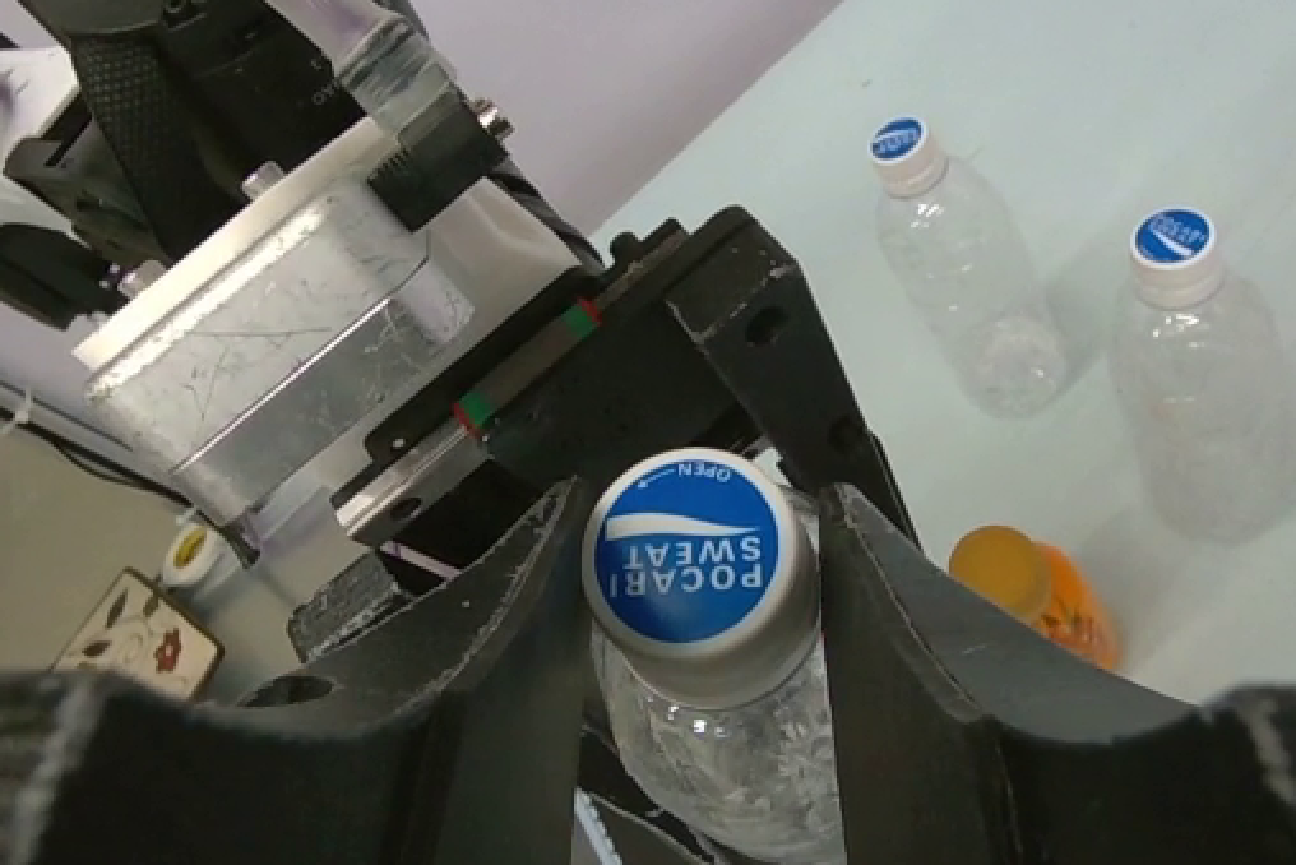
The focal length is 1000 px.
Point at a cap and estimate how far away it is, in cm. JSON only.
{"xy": [700, 560], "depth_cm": 12.6}
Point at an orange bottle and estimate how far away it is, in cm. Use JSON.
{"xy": [1024, 575], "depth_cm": 41.5}
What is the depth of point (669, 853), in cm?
55.4
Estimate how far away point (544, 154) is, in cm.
88.0
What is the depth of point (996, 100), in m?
0.724
